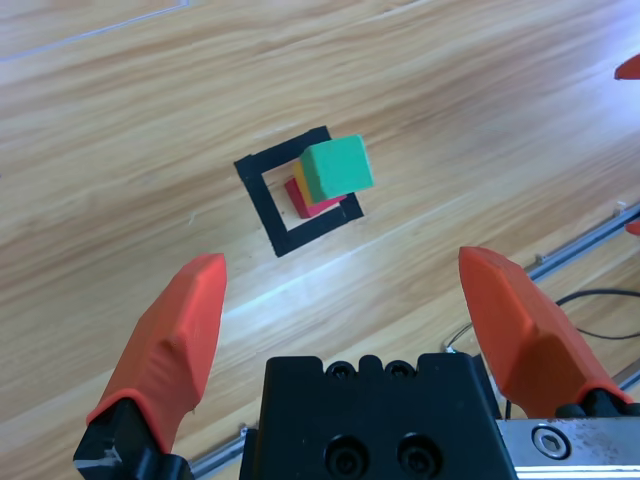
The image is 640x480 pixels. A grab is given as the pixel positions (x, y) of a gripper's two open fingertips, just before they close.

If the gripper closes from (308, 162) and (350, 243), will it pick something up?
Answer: No

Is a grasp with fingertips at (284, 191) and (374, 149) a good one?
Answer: Yes

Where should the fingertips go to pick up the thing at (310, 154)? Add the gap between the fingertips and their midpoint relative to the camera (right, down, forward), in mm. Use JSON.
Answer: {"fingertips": [[326, 137], [337, 207]], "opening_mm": 59, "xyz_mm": [11, -59, 330]}

